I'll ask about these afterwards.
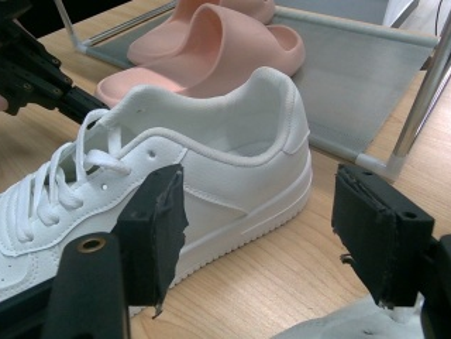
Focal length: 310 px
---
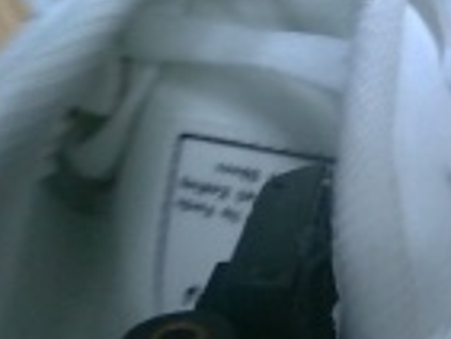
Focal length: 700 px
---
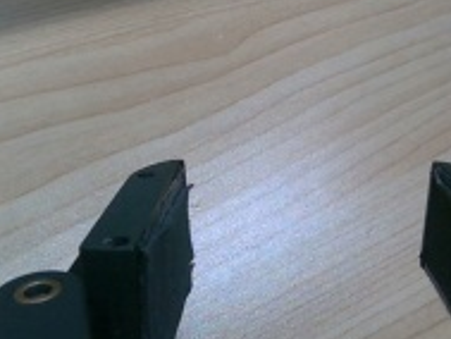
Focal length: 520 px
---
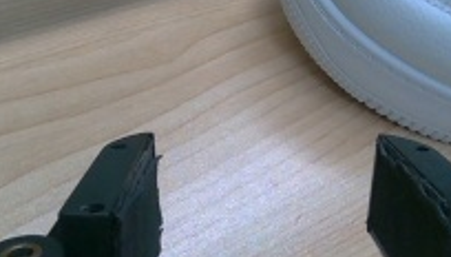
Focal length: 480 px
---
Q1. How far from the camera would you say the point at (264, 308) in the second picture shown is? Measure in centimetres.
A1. 7.1

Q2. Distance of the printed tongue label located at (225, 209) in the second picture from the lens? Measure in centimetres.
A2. 10.1

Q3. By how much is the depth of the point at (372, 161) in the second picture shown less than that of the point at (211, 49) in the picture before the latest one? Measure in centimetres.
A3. 10.6

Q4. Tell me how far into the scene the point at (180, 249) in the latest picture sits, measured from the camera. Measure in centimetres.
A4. 15.2

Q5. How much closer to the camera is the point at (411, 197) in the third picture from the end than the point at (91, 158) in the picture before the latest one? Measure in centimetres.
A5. 7.5

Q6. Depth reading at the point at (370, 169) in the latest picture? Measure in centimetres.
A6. 18.8

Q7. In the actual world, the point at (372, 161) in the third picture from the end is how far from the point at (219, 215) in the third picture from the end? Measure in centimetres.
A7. 2.8

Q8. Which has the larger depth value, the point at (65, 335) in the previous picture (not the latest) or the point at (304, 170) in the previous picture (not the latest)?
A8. point at (304, 170) in the previous picture (not the latest)

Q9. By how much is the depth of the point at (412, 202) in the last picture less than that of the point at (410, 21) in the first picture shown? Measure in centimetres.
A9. 177.9

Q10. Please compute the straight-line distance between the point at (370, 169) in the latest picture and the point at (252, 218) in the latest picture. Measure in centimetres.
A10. 5.6

